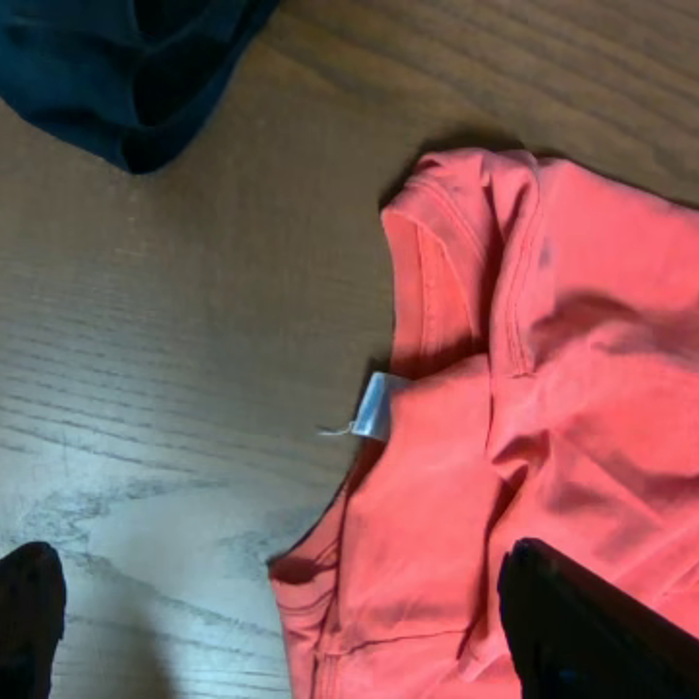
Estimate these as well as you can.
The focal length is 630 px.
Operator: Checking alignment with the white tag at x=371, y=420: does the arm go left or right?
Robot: right
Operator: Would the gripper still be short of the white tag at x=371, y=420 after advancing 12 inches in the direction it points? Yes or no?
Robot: no
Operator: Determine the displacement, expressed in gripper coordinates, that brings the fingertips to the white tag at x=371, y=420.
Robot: right by 1.6 inches, down by 3.5 inches and forward by 7.2 inches
